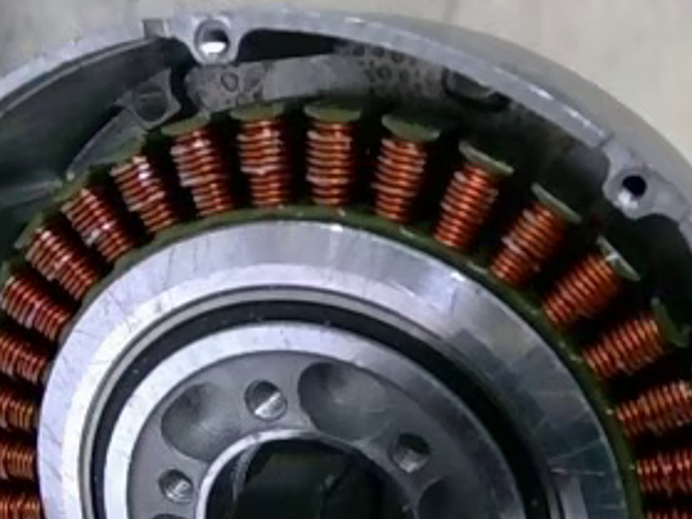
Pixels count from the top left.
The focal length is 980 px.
Taking depth into account, what's the distance between point (x=261, y=204) and the motor housing @ (x=405, y=396)? In centimetres, please. Round it. approx 2 cm
Is point (x=234, y=202) less than 20 cm away from where the picture was taken? Yes
If I'm looking through this camera, how far away is the motor housing @ (x=405, y=396)? In centimetres, please. Round it. The camera is 9 cm from the motor housing @ (x=405, y=396).
Let me know the depth of point (x=189, y=475). In centimetres, please. Round it. It's about 10 cm away.
How far does the camera sit from point (x=107, y=242)? In centimetres, please. Round it. Its depth is about 10 cm.
Depth reading at point (x=261, y=204)? In centimetres, please. Round it. It's roughly 10 cm from the lens.
